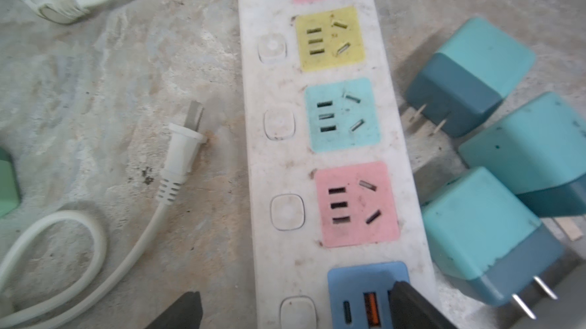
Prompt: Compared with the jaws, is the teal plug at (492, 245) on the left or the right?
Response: right

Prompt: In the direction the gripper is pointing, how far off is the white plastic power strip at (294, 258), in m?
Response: about 0.010 m

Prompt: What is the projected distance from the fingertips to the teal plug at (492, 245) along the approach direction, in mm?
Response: about 13 mm

